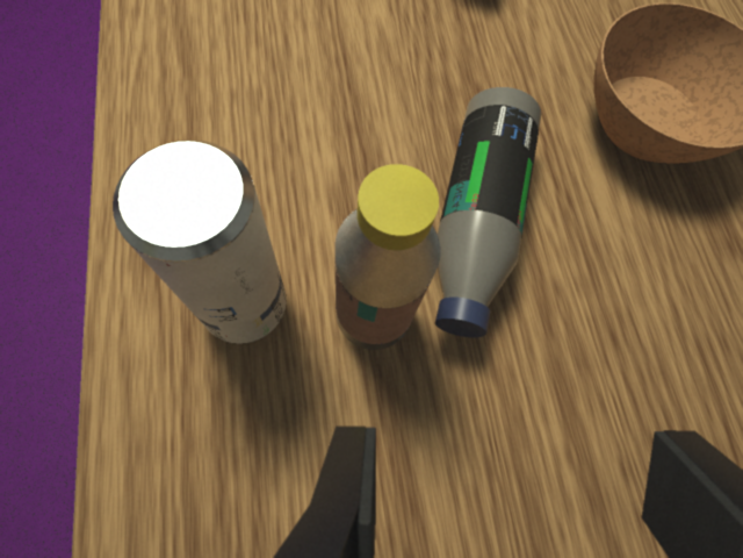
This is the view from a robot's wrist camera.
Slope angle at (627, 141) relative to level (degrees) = 61
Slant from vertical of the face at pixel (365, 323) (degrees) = 0
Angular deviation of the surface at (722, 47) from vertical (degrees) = 18
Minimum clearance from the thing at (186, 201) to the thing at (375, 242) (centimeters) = 3.1
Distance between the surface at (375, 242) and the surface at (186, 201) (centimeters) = 7.2
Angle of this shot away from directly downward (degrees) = 21
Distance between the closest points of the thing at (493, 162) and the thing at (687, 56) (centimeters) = 4.3
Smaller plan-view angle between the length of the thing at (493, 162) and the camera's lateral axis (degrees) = 75
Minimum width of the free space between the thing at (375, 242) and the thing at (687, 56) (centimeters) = 17.7
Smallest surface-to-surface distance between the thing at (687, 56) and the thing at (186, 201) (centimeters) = 24.2
